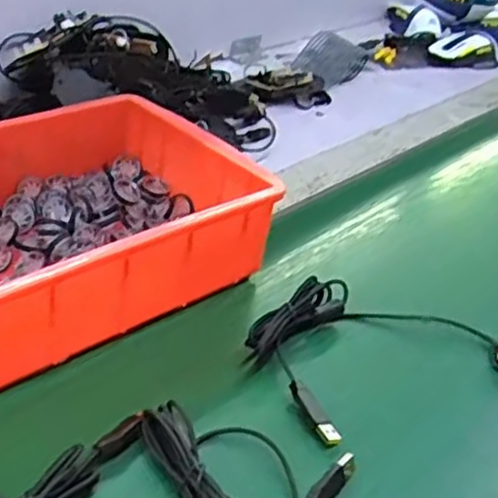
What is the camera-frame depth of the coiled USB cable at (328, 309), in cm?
51.1
